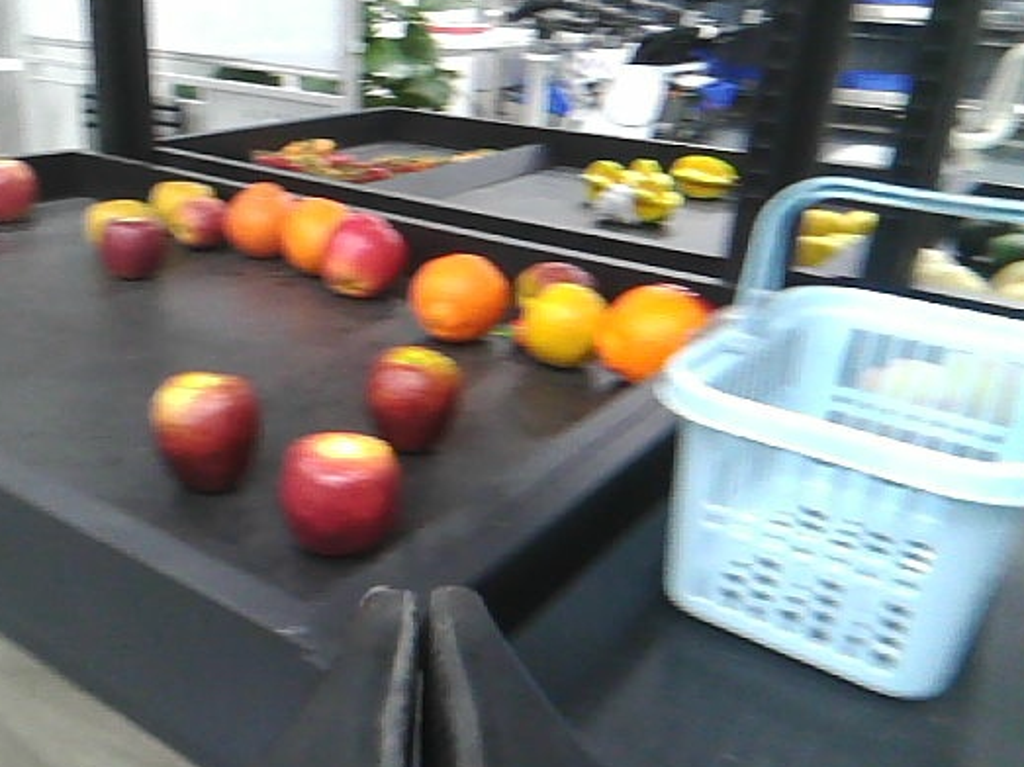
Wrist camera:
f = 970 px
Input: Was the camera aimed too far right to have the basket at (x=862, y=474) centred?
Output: no
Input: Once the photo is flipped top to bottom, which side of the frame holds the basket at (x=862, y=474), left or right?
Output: right
